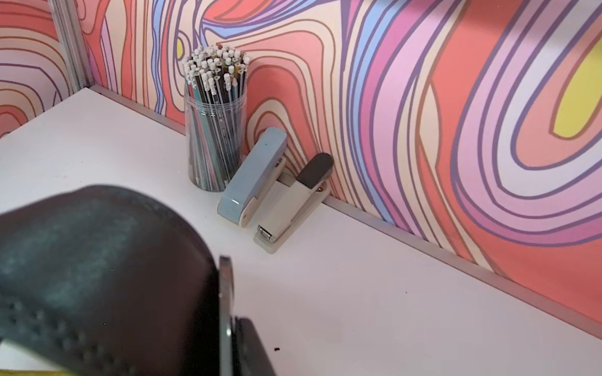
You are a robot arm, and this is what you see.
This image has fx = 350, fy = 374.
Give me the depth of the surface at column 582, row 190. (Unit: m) 0.452 m
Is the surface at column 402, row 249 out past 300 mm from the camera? Yes
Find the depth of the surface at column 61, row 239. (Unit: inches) 2.5 in
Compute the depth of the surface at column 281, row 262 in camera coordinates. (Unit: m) 0.470 m
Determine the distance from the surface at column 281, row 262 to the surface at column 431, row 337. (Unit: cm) 17.6 cm
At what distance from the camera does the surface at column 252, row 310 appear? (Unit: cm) 42.1 cm
